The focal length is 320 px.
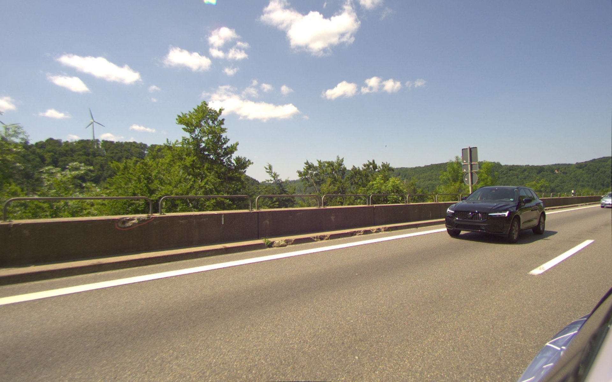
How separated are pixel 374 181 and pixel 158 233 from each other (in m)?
14.5

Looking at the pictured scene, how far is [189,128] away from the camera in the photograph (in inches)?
543

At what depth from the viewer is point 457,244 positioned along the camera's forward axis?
329 inches

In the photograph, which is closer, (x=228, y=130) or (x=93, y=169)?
(x=228, y=130)

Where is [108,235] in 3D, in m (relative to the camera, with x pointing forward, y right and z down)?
(6.17, -3.76, 0.90)

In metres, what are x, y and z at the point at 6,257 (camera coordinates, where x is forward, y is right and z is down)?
(5.22, -4.86, 1.11)

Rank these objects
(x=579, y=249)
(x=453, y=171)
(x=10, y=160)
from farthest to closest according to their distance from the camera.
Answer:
(x=453, y=171), (x=10, y=160), (x=579, y=249)

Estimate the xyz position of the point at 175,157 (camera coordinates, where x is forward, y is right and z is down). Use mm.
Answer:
(16463, -6567, -1496)

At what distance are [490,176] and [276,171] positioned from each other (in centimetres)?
2837

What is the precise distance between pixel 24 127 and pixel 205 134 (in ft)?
31.3

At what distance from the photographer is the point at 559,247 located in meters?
8.11

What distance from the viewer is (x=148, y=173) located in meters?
15.8

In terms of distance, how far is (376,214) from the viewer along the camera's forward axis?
38.4 ft

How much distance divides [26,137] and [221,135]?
35.6ft

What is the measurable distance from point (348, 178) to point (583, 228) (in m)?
11.9

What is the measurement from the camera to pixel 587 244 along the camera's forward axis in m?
8.53

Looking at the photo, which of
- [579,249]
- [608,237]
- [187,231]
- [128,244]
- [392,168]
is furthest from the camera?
[392,168]

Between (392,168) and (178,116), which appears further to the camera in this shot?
(392,168)

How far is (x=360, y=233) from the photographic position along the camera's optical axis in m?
10.0

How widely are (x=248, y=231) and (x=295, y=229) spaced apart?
62.1 inches

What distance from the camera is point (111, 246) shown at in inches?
243

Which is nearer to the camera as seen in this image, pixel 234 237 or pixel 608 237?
pixel 234 237

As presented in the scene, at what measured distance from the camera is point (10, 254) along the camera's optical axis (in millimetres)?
5242
